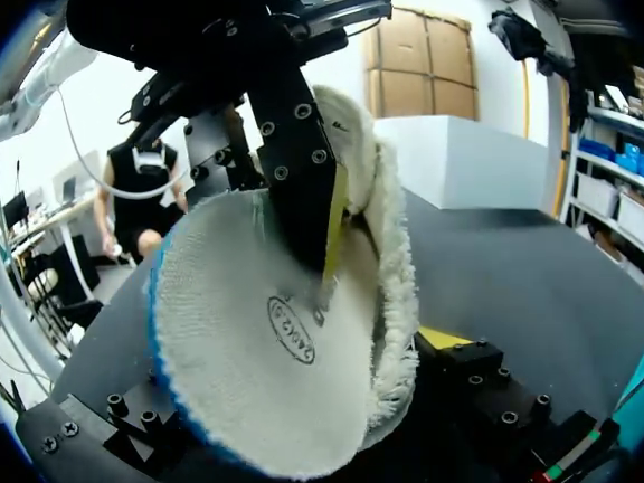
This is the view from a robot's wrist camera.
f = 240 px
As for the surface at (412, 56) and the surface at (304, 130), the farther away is the surface at (412, 56).
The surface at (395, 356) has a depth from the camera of 6cm.
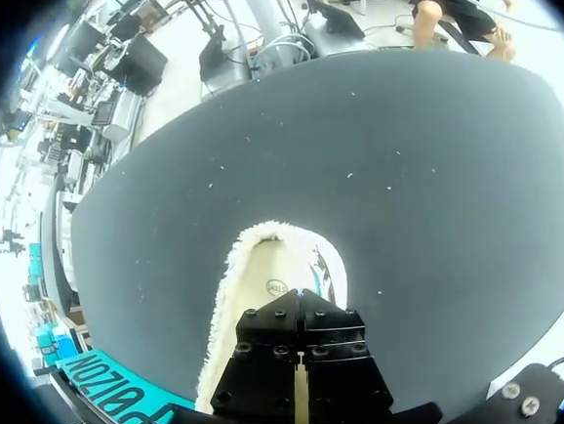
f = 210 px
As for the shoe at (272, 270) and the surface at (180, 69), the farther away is the surface at (180, 69).
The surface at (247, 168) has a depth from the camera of 17cm.
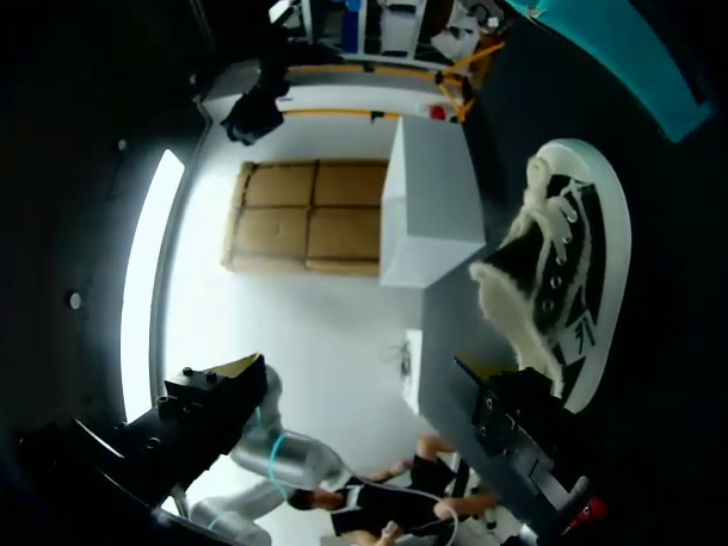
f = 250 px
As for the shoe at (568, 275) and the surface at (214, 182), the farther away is the surface at (214, 182).
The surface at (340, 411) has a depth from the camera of 145cm.
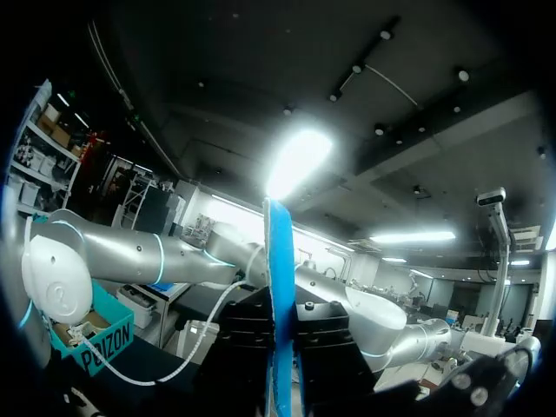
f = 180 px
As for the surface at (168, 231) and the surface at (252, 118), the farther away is the surface at (252, 118).
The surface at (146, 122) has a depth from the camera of 231cm.
